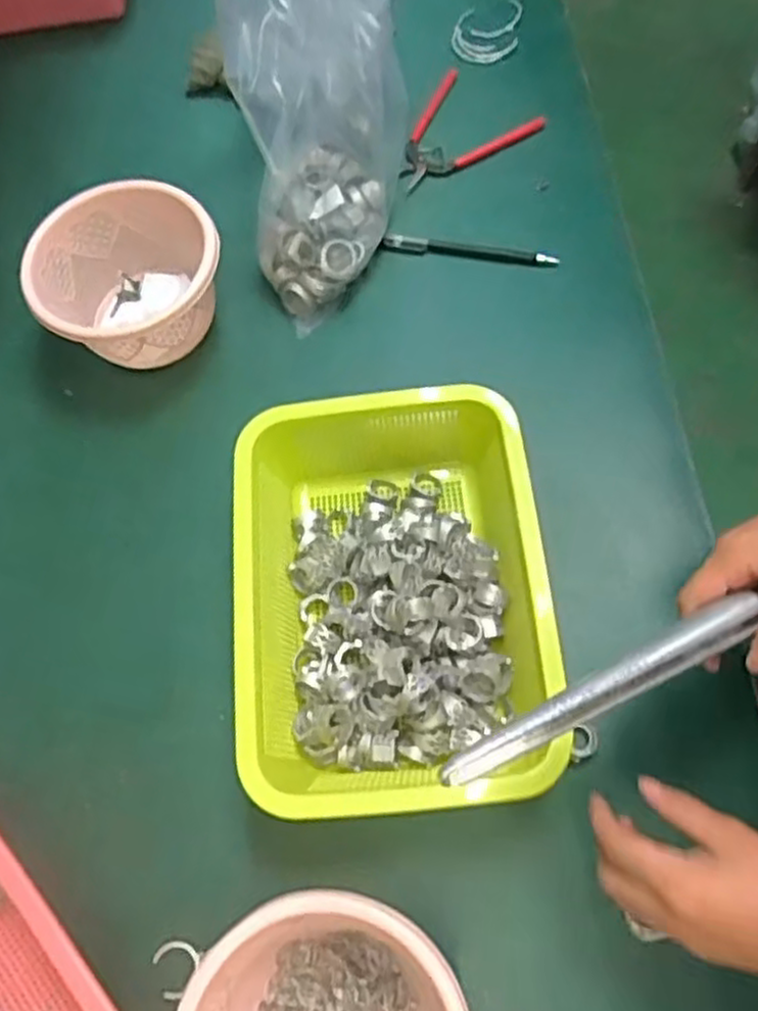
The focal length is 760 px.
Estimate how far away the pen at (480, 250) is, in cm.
66.8
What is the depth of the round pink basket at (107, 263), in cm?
61.8
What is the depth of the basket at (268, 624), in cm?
50.8
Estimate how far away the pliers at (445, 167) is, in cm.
71.0
